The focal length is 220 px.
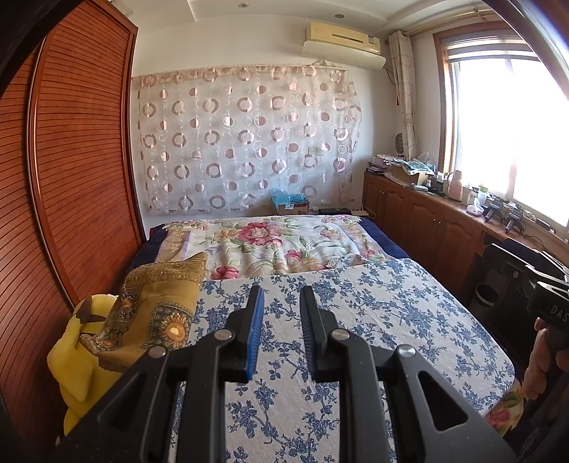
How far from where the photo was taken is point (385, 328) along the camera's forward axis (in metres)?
0.350

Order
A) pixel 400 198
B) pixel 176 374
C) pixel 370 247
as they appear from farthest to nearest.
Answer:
pixel 400 198
pixel 370 247
pixel 176 374

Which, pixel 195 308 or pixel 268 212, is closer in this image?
pixel 195 308

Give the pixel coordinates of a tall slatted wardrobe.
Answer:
[82,185]

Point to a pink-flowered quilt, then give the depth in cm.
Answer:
[270, 246], 115.8 cm

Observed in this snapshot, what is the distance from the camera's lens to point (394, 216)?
1.816 metres

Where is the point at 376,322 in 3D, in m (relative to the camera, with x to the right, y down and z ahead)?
(0.179, 0.162, 0.365)

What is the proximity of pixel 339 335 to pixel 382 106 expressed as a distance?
8.535 feet

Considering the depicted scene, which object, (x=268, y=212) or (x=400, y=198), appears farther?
(x=268, y=212)

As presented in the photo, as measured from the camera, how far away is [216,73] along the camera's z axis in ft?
5.065

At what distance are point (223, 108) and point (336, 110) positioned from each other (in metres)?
1.105

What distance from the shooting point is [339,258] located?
0.971 metres

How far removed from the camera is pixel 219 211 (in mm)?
2127

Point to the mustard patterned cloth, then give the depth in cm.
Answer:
(157, 310), 29.7 cm

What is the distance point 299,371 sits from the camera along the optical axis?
0.898 feet

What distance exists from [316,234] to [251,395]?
3.742 feet

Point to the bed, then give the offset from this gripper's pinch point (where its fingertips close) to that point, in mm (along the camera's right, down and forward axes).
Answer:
(373,313), offset (181, 118, 255)

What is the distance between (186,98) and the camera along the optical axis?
5.213 feet

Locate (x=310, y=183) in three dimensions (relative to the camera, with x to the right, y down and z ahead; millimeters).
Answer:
(289, -538, 2170)

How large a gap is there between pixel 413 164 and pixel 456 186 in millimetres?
475

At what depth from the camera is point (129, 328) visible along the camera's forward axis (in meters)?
0.270
